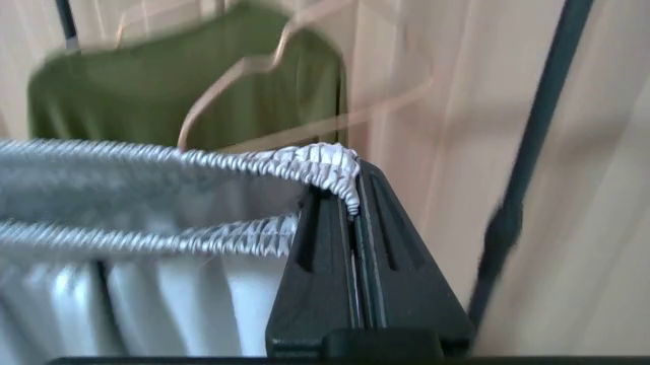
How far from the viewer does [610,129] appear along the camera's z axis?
1.588ft

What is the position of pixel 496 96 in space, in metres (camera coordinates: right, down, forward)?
(0.269, -0.134, 0.512)

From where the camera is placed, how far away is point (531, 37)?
1.510 ft

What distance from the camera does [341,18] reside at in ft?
1.70

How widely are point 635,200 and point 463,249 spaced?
0.910ft

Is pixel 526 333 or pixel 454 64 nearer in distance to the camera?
pixel 454 64

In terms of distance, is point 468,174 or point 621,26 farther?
point 468,174

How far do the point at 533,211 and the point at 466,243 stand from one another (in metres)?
0.13

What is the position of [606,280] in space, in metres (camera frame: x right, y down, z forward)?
(0.516, 0.178, 0.596)

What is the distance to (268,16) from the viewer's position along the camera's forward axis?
1.589ft

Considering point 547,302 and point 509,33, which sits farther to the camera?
point 547,302

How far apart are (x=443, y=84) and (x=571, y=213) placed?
1.028 feet

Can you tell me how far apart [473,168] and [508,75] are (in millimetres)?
161

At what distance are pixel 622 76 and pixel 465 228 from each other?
0.33 meters

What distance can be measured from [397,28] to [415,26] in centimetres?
2.7

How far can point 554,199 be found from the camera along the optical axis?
556mm

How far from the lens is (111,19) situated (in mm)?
617

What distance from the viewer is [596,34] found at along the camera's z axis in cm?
43.9

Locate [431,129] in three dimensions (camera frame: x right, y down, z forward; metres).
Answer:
(0.184, -0.091, 0.565)

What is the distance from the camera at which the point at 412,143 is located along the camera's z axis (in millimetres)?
586

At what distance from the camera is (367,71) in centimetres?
54.8
